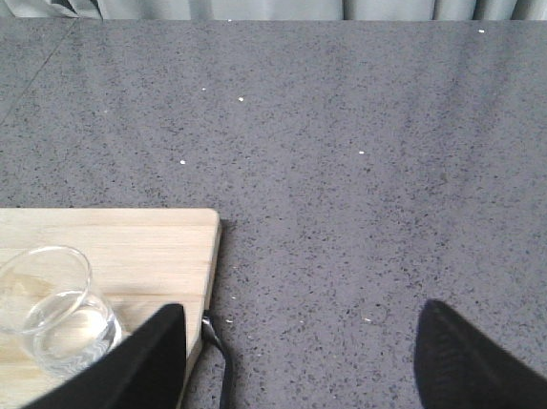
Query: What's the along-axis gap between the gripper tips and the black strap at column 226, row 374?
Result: 112mm.
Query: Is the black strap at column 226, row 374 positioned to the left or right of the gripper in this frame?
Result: Easy: left.
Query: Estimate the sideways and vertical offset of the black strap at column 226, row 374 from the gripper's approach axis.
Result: It's 44mm left and 107mm down.
